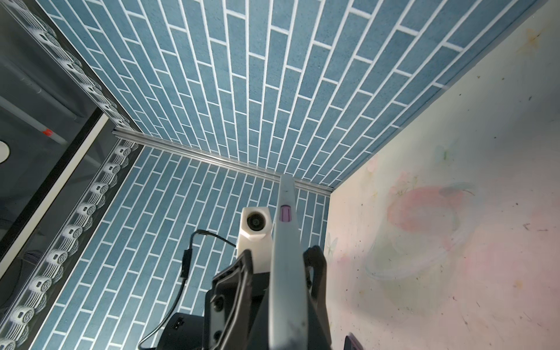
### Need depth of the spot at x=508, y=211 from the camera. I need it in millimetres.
Estimated at 220 millimetres.

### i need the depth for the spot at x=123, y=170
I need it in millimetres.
Its depth is about 785 millimetres.

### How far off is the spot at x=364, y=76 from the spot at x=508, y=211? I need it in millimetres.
approx 307 millimetres

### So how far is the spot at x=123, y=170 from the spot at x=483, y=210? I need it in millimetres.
1043 millimetres or so.

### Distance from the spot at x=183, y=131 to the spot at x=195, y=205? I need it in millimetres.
That's roughly 267 millimetres.

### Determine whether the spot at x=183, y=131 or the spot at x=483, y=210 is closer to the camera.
That's the spot at x=483, y=210.

